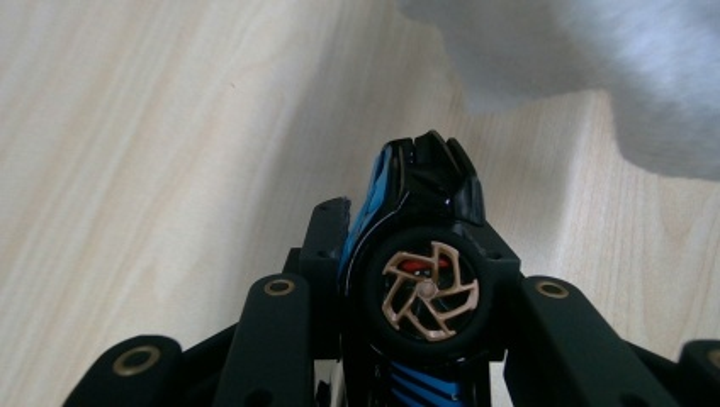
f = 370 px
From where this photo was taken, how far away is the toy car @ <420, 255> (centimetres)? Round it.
8 centimetres

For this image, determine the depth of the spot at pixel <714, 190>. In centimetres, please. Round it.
14 centimetres

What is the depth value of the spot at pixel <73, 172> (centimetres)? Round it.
16 centimetres

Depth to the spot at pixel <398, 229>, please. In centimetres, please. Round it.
8 centimetres

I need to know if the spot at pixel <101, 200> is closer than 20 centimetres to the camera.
yep

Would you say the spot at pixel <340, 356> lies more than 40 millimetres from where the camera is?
yep

